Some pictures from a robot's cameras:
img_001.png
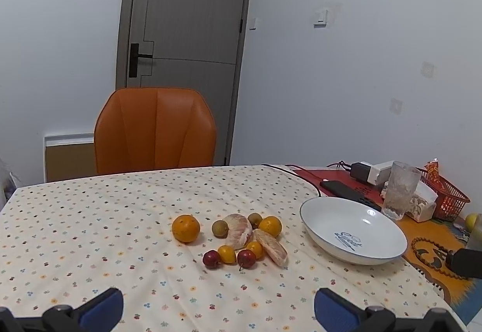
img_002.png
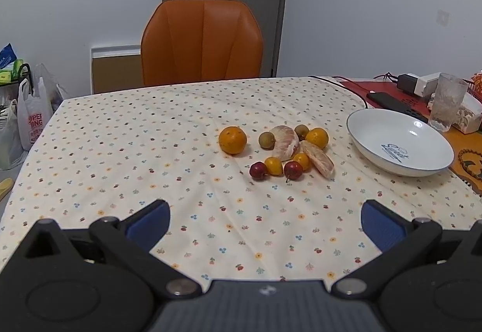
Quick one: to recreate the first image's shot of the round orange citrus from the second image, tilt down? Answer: no
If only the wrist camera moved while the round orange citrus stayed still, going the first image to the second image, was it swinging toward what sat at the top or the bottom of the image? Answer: the bottom
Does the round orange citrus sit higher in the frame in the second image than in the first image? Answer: yes
